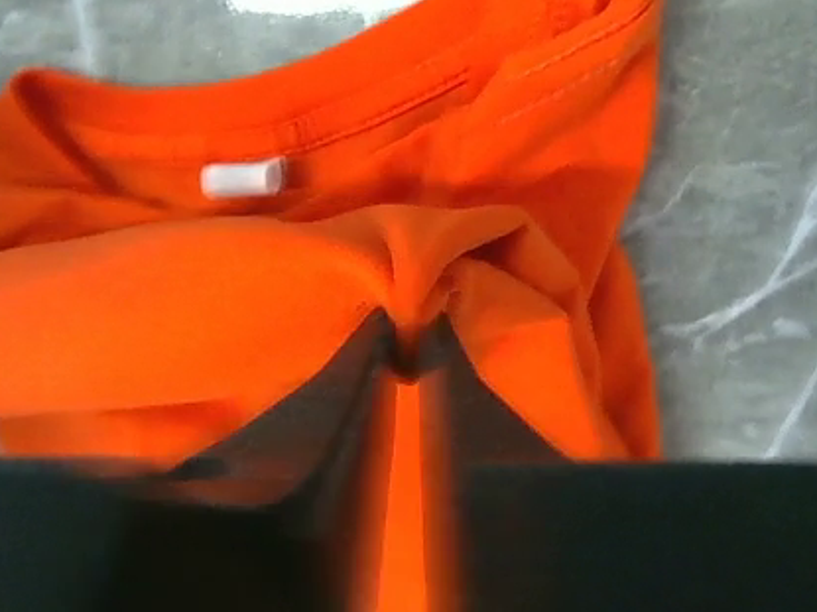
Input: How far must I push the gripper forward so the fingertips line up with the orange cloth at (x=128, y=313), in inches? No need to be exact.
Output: 1 inch
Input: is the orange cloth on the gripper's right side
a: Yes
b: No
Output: b
